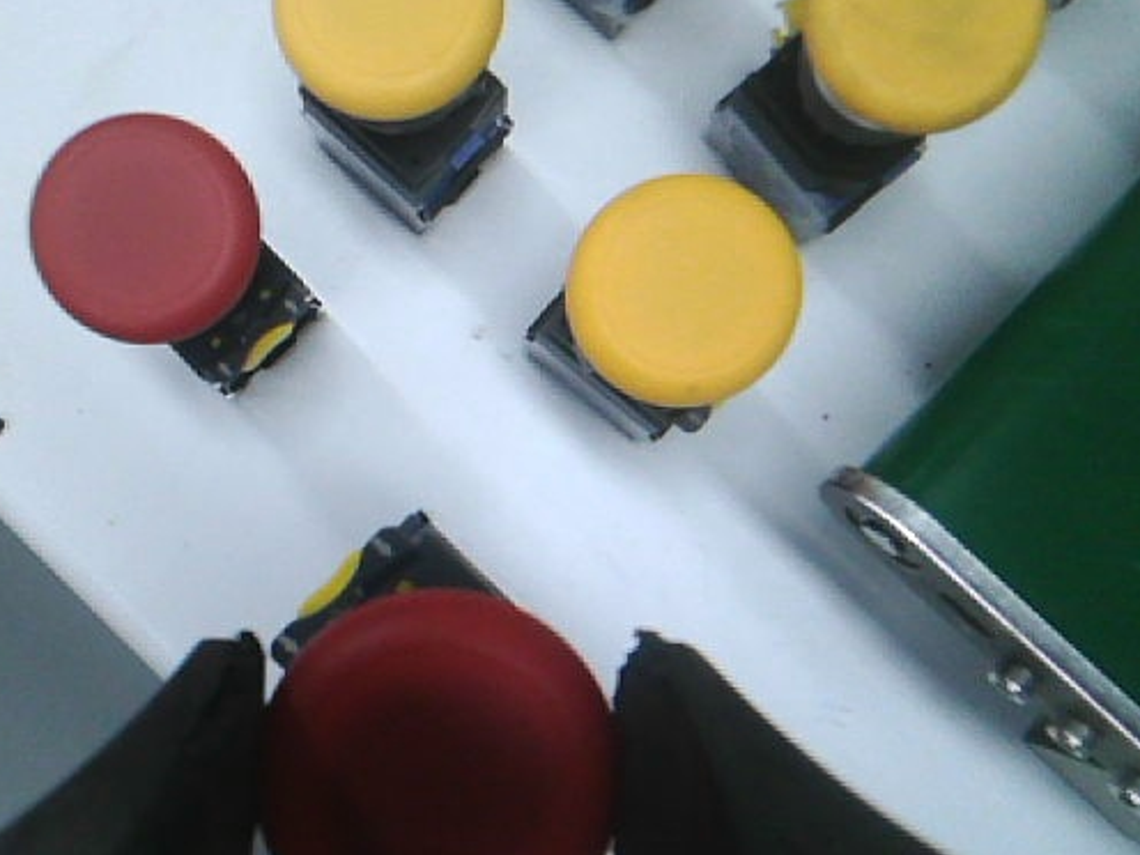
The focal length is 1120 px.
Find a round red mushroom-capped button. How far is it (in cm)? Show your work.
Location: (148, 240)
Opposite edges: (145, 113), (145, 341)
Size in the image = 341 - 113 = 228 px
True size ≈ 3.8 cm
Depth = focal length × true size / size in the image = 1120 × 3.8 / 228 = 18.7 cm
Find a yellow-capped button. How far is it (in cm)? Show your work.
Location: (387, 40)
Opposite edges: (279, 40), (497, 40)
Size in the image = 497 - 279 = 218 px
True size ≈ 3.6 cm
Depth = focal length × true size / size in the image = 1120 × 3.6 / 218 = 18.5 cm
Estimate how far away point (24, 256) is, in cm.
26.3
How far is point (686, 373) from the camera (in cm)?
18.4
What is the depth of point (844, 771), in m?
0.254
